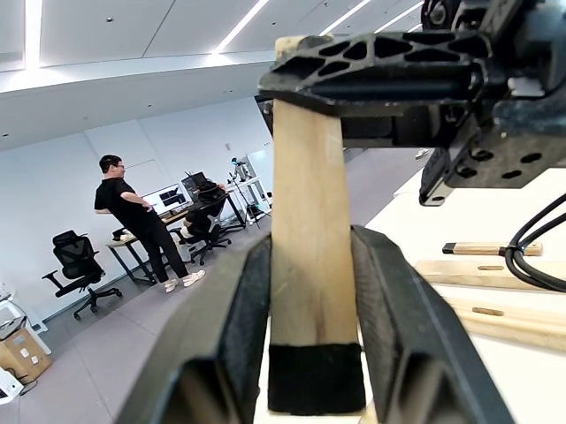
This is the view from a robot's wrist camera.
What is the Euclidean distance between pixel (316, 347) and pixel (330, 56) in inches?
3.8 inches

What is the Euclidean distance between pixel (460, 268) and the leg at (309, 264) in inches?
14.1 inches

What is the Euclidean distance between pixel (342, 214) and pixel (391, 56) in inches?
2.1 inches

What is the Euclidean distance between pixel (339, 155) and pixel (493, 78) in inches?
2.3 inches

How far is the leg at (309, 264) from where the picture was taken in inches?
3.3 inches

Depth-wise, which is further back, pixel (339, 155) or pixel (460, 268)?
Pixel (460, 268)

How far off is pixel (316, 347) from whoever took this picture in inches?
3.0 inches

